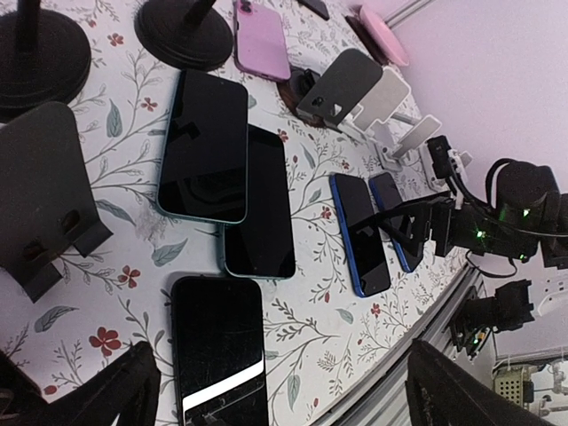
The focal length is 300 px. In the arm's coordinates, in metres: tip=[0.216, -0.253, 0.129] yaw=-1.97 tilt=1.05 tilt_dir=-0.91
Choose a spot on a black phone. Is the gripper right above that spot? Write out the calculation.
Black phone: at (217, 342)
Where the gripper would land: (164, 342)
Gap right in the image ≈ 0.037 m
Gap up in the image ≈ 0.003 m
Image right, in the arm's axes = (cos(yaw), sin(yaw)) = (cos(-1.97), sin(-1.97)) = (-0.389, -0.921)
Image up, in the arm's axes = (-sin(yaw), cos(yaw)) = (0.921, -0.389)
Move = gap right × image right + gap up × image up = 0.037 × (-0.389, -0.921) + 0.003 × (0.921, -0.389) = (-0.012, -0.035) m
Goal = tip + move = (0.216, -0.253) + (-0.012, -0.035) = (0.204, -0.288) m
Length of the move = √((-0.012)² + (-0.035)²) = 0.037 m
Lined up (within 0.02 m)? 0.037 ≥ 0.02, so no
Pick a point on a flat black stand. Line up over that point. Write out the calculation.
Flat black stand: at (44, 200)
Where the gripper would land: (164, 342)
Gap right in the image ≈ -0.089 m
Gap up in the image ≈ 0.061 m
Image right, in the arm's axes = (cos(yaw), sin(yaw)) = (cos(-1.97), sin(-1.97)) = (-0.389, -0.921)
Image up, in the arm's axes = (-sin(yaw), cos(yaw)) = (0.921, -0.389)
Move = gap right × image right + gap up × image up = -0.089 × (-0.389, -0.921) + 0.061 × (0.921, -0.389) = (0.091, 0.058) m
Goal = tip + move = (0.216, -0.253) + (0.091, 0.058) = (0.307, -0.195) m
Length of the move = √(0.091² + 0.058²) = 0.108 m
Lined up before moving (within 0.02 m)? 0.108 ≥ 0.02, so no
